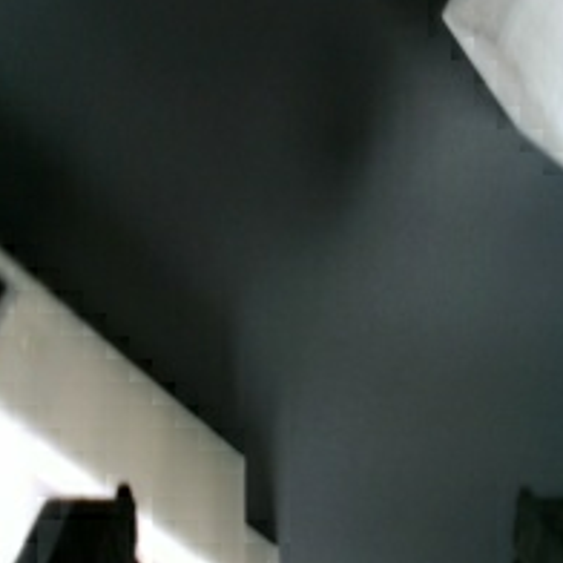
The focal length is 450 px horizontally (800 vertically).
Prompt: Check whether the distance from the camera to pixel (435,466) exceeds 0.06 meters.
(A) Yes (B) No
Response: A

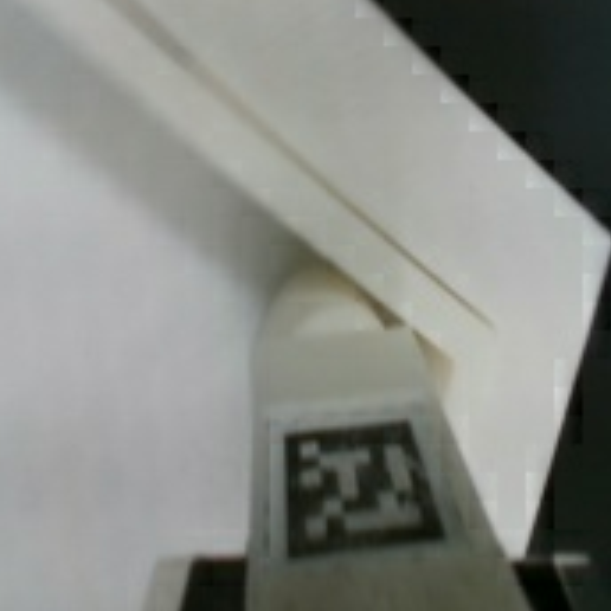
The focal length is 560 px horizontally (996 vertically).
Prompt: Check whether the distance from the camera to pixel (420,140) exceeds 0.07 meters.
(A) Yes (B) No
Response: A

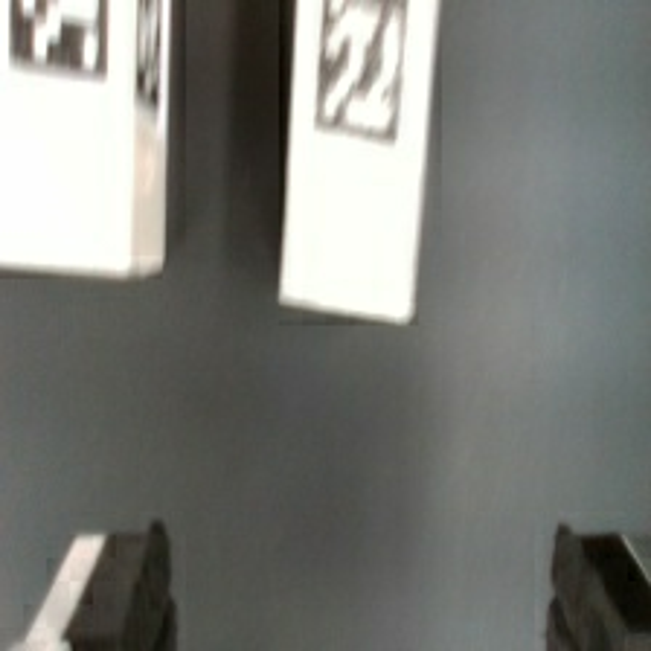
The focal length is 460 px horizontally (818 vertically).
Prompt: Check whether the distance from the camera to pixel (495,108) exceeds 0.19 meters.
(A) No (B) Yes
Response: A

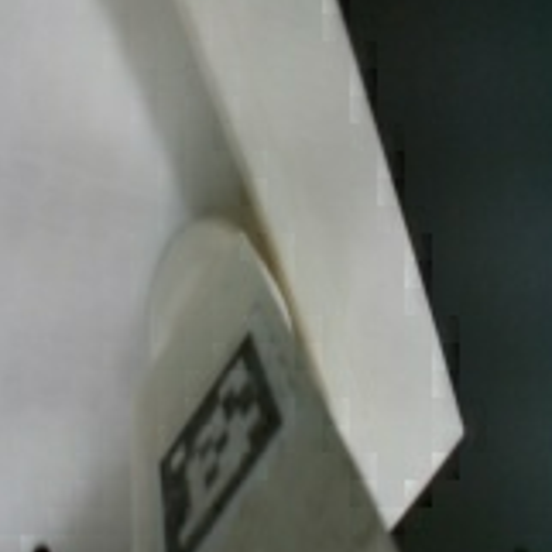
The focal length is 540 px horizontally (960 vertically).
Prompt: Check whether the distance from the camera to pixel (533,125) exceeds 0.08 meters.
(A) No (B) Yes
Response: B

